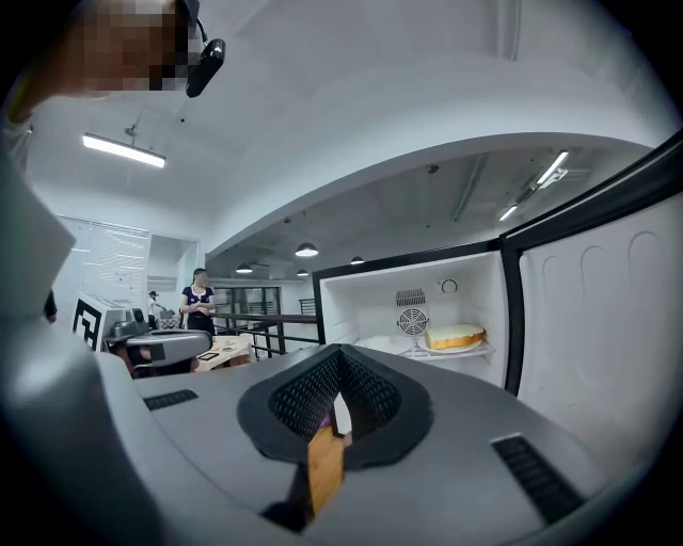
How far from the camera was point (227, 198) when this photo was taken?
2428 millimetres

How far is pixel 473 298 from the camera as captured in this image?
340mm

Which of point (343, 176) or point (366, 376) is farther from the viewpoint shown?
point (343, 176)

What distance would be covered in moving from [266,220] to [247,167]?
1.299m

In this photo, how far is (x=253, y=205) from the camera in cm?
198.5

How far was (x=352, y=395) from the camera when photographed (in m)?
0.084

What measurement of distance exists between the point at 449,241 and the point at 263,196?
4.961 m

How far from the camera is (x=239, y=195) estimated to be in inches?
87.38

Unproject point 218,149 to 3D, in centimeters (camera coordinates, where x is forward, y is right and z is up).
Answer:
(197.7, -212.3, 202.9)

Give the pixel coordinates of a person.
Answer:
(199, 299)

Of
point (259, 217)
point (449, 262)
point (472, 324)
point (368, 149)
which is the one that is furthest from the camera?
point (259, 217)

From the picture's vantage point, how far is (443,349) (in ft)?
0.947

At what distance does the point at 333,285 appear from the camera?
0.387 meters

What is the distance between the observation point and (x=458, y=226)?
4.219 metres

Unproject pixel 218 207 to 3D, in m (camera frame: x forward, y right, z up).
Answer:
(2.614, -2.444, 1.198)

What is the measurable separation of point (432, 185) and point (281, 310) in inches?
248.54

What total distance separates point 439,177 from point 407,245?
263.3cm

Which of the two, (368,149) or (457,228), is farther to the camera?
(457,228)
